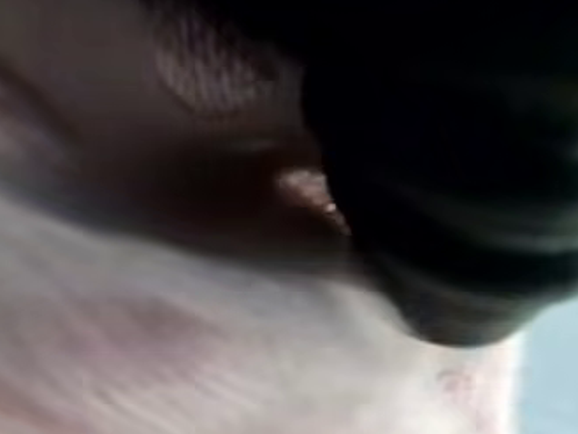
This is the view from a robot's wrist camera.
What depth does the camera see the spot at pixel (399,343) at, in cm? 10.8 centimetres
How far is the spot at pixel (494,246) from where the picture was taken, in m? 0.086 metres
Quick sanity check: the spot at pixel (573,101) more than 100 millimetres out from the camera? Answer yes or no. No
